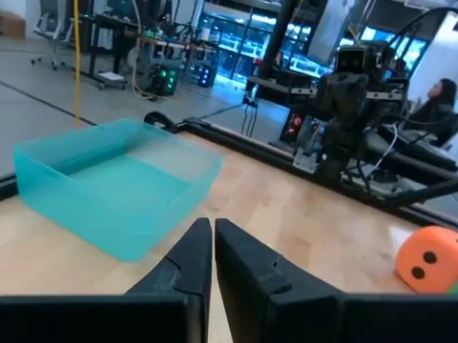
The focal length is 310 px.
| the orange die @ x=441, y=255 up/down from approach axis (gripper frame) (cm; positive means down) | 17.4 |
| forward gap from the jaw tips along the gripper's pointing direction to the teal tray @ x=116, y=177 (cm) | 33.9 |
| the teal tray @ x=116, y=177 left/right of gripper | left |
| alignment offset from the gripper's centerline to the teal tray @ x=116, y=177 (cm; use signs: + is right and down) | (-11.2, 10.8) |
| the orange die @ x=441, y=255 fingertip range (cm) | 43.0 |
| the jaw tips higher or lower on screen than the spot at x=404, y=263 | higher |
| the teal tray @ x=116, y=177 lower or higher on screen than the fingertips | higher |
